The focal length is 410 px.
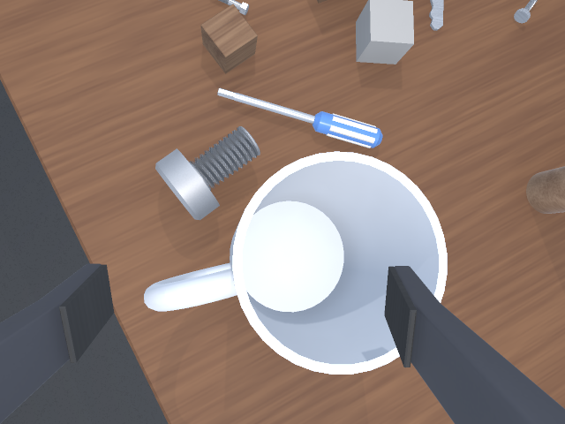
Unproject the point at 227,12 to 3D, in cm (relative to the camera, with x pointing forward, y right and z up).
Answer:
(22.8, -3.1, 11.1)

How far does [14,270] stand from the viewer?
0.778m

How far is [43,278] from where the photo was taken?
784mm

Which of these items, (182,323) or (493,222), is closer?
(182,323)

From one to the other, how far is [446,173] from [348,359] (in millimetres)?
170

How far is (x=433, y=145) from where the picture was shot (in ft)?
0.860

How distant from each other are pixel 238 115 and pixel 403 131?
0.104 metres

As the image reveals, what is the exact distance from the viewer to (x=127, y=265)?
0.230 meters

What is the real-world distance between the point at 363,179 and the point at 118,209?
0.483 ft

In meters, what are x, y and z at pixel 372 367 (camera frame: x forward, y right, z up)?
(0.128, 0.028, -0.049)

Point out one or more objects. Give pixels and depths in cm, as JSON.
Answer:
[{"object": "bolt", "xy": [207, 170], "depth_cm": 21.2}, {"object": "block", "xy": [229, 38], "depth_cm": 22.7}, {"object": "mug", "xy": [322, 261], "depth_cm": 24.1}, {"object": "screwdriver", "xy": [320, 121], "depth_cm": 24.0}]

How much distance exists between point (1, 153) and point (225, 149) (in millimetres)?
780

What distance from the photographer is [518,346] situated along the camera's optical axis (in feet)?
0.844

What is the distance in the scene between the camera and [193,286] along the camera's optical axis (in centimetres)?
13.8

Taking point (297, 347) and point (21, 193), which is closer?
point (297, 347)

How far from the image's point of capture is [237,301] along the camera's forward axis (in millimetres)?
236

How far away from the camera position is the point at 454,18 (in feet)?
0.895

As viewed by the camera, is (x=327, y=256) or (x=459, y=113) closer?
(x=327, y=256)
